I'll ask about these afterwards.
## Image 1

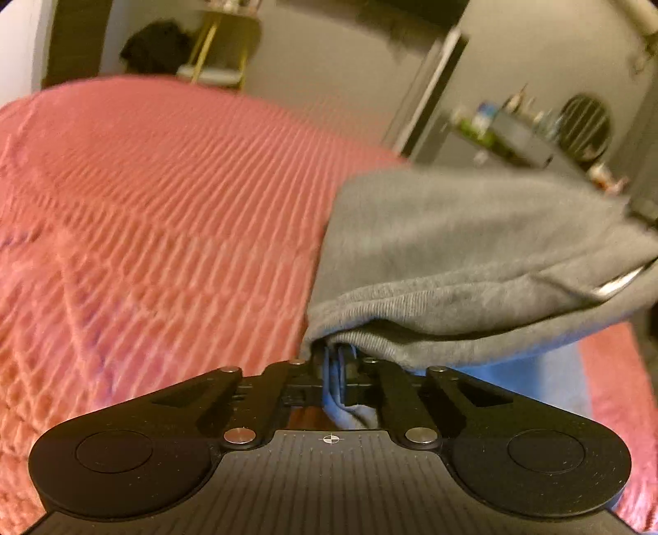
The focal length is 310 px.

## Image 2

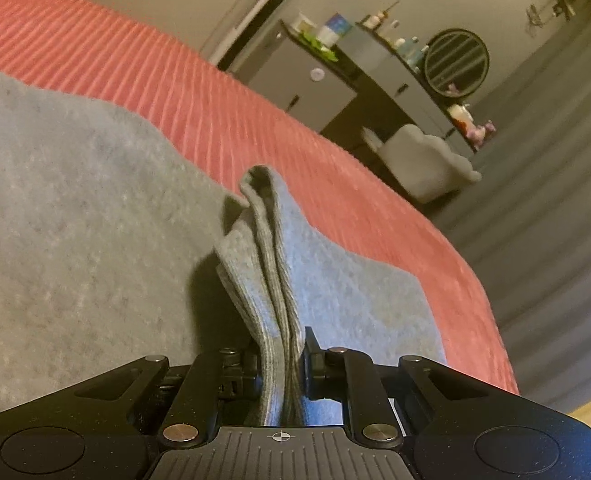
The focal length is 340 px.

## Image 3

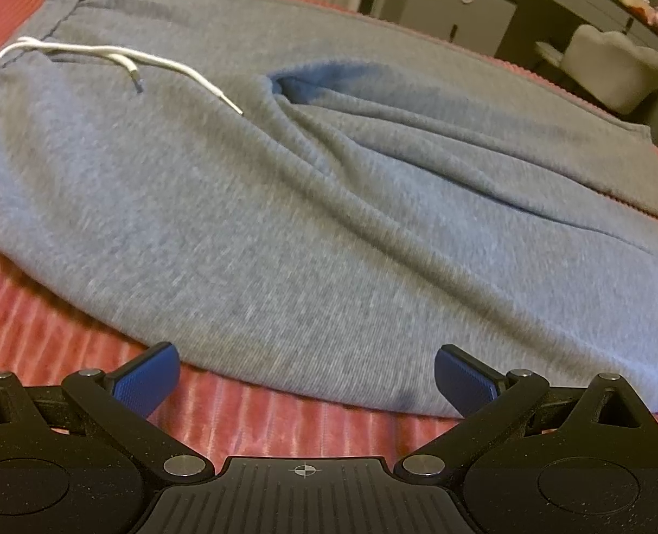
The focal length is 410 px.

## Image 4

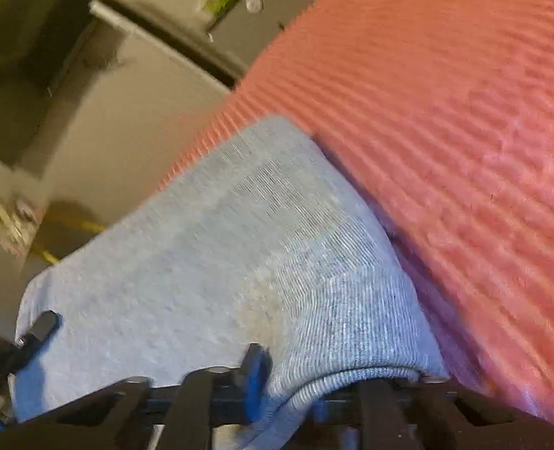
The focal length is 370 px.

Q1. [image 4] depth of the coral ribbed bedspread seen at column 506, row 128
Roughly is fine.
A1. 183 millimeters

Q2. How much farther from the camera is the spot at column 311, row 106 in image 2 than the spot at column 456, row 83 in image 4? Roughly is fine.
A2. 1275 millimeters

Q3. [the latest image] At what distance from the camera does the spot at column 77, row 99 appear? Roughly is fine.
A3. 1706 millimeters

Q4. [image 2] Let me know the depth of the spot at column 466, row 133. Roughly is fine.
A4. 1771 millimeters

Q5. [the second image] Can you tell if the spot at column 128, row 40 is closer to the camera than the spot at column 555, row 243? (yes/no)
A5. yes

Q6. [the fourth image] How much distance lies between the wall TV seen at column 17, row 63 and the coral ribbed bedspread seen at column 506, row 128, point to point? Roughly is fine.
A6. 2069 millimeters

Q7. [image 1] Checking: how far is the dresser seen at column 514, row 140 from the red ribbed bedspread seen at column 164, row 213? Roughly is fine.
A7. 1652 millimeters

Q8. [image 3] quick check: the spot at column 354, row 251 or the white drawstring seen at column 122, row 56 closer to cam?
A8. the spot at column 354, row 251

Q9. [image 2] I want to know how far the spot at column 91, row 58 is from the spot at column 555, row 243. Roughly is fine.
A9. 1570 millimeters

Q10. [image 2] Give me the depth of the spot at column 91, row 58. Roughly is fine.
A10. 304 millimeters

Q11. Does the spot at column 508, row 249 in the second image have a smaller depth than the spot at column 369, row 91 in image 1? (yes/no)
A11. yes

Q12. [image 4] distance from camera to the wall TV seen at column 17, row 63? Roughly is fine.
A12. 1435 millimeters

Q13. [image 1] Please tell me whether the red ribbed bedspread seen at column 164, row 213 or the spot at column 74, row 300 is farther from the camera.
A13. the red ribbed bedspread seen at column 164, row 213

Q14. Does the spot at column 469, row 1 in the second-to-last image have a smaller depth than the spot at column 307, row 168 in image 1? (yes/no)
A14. no

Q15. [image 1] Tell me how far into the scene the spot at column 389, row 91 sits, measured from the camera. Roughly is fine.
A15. 1637 millimeters

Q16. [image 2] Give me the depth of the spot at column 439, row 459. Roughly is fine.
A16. 51 millimeters

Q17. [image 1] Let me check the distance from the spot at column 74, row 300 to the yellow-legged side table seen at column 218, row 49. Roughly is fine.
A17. 2015 millimeters

